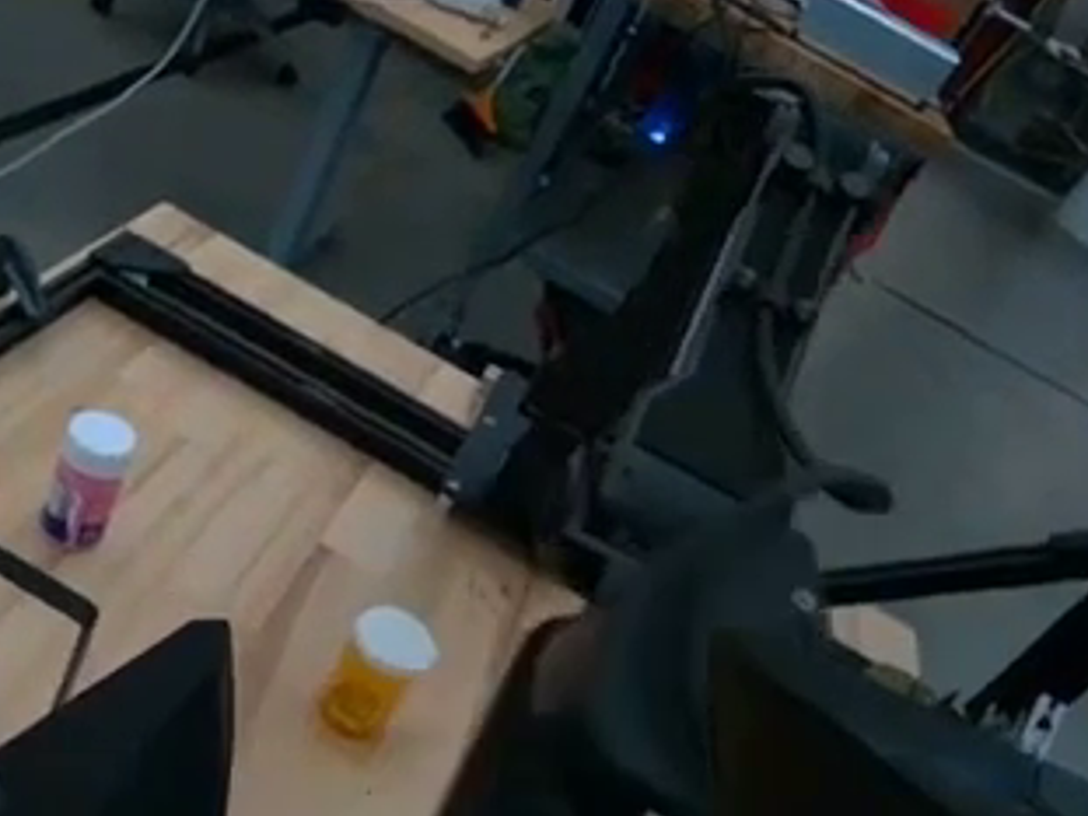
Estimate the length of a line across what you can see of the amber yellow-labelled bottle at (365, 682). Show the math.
Physical span ≈ 7.8 cm
Edges: (331, 728), (413, 618)
Span in the image = √((413 − 331)² + (728 − 618)²) = 137 px
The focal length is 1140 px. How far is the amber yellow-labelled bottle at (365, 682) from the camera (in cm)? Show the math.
Depth = focal length × physical span ÷ span in the image = 1140 × 7.8 ÷ 137 = 64.9 cm
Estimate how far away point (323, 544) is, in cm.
75.7
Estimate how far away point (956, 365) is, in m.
4.137
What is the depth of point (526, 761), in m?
0.311
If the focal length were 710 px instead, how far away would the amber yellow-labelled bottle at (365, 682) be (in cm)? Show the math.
Depth = focal length × physical span ÷ span in the image = 710 × 7.8 ÷ 137 = 40.4 cm
